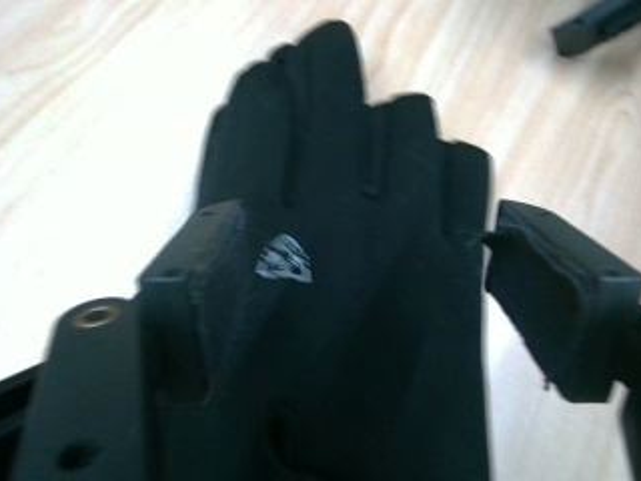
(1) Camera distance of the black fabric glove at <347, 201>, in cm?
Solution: Roughly 17.1 centimeters.
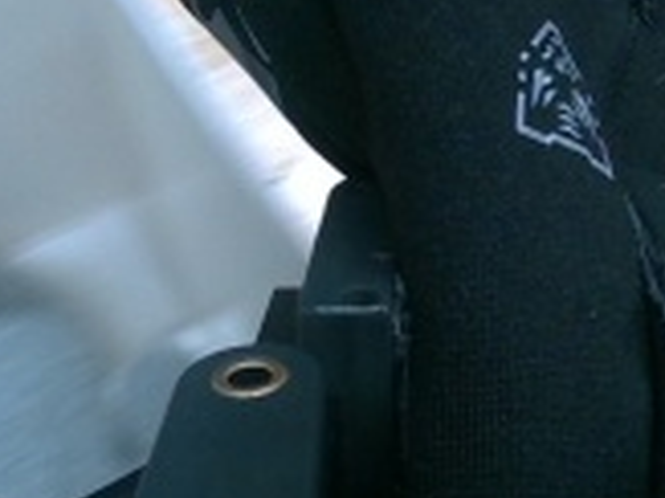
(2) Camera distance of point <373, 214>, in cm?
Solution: Roughly 10.0 centimeters.
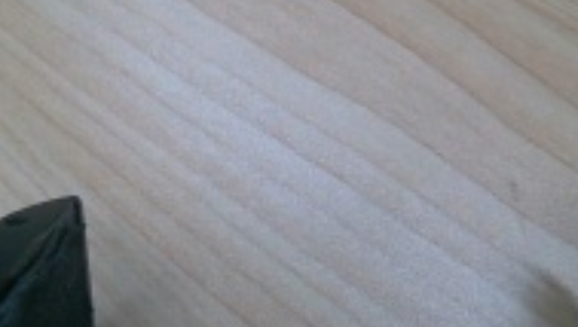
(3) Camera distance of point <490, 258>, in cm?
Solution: Roughly 10.9 centimeters.
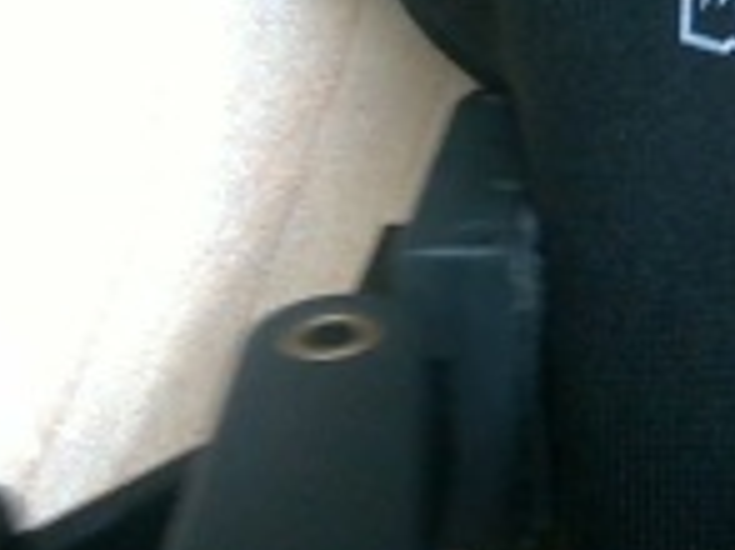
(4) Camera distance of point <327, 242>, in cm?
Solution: Roughly 11.1 centimeters.
